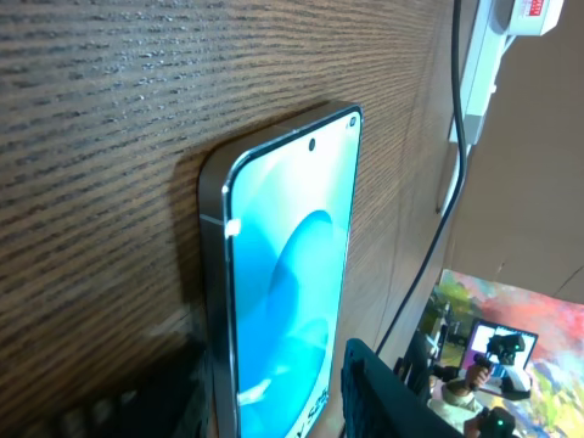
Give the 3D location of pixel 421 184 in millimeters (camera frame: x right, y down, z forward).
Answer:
(103, -28, 318)

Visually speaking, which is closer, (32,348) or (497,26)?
(32,348)

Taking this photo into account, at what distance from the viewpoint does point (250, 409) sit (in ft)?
0.361

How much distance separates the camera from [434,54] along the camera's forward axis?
0.782 feet

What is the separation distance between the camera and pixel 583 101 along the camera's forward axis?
2.187 ft

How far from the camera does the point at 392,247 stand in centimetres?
28.5

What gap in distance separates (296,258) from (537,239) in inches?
32.80

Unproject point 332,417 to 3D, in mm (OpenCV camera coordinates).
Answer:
(26, 127, 251)

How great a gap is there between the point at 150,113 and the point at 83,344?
0.040 m

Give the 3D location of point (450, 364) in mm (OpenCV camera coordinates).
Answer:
(862, 792, 2165)

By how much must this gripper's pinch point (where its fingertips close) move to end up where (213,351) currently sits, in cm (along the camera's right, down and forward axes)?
(-1.5, -0.2, 0.1)

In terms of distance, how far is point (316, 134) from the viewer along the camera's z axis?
10.0 cm

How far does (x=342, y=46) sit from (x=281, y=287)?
0.076 metres

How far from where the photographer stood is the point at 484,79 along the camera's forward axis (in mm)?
355

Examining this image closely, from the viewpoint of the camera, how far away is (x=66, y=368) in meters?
0.063

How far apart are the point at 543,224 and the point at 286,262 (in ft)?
2.717

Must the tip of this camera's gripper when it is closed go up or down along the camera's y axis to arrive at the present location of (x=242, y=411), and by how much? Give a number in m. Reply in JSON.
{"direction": "down", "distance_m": 0.018}

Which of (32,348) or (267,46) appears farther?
(267,46)

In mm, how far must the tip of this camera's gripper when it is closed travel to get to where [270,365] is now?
22

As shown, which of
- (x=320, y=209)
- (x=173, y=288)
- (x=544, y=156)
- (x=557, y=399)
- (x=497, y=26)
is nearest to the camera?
(x=173, y=288)

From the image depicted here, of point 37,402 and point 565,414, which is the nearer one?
point 37,402

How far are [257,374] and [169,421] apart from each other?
0.155 ft

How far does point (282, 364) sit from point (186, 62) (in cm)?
9.3

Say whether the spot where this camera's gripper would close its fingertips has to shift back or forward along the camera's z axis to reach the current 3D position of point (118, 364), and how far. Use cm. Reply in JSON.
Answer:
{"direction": "back", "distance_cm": 2.2}

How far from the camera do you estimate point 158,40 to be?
0.062 meters

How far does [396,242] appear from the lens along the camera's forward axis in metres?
0.291

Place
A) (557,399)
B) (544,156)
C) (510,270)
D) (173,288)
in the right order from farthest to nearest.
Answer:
(557,399) → (510,270) → (544,156) → (173,288)
